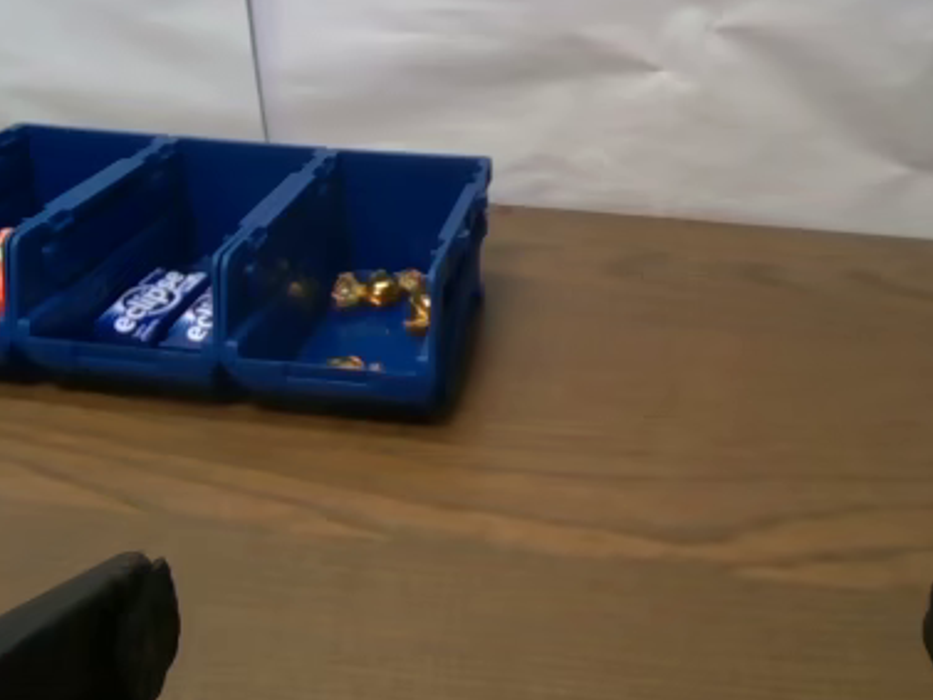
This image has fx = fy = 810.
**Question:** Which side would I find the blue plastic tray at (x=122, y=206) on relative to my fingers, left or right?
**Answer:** Left.

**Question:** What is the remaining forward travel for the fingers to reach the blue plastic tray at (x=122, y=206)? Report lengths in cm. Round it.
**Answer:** 33 centimetres.

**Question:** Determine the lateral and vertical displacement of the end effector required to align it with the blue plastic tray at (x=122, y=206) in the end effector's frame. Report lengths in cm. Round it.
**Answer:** 24 centimetres to the left / 8 centimetres down.

